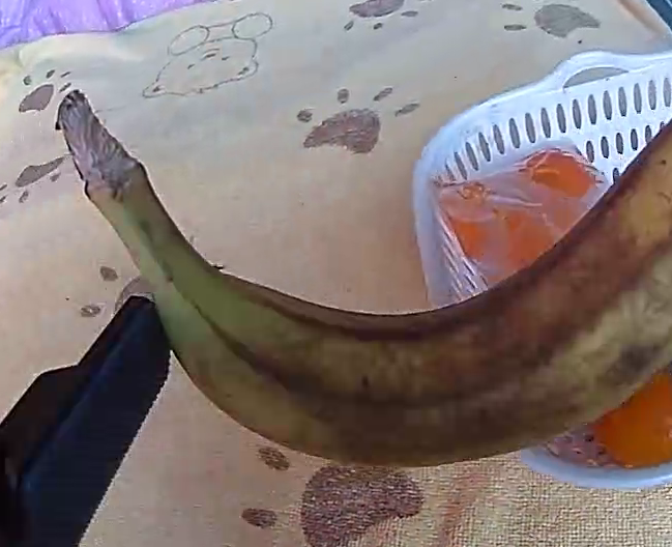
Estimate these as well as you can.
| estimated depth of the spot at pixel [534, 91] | 238 millimeters. |
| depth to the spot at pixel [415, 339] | 99 millimeters. |
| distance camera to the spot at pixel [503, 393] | 94 millimeters. |
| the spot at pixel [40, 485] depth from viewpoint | 77 millimeters. |
